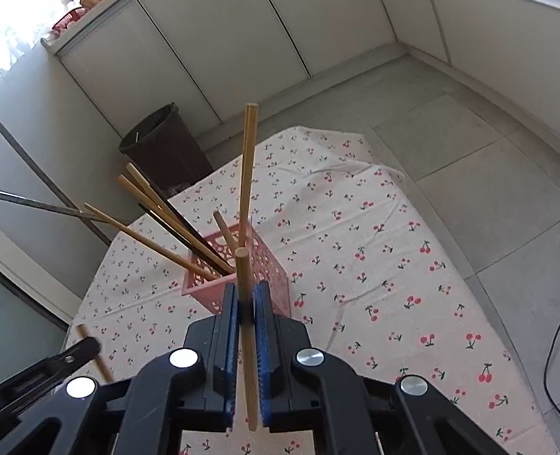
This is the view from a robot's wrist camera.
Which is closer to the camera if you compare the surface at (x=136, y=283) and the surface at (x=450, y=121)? surface at (x=136, y=283)
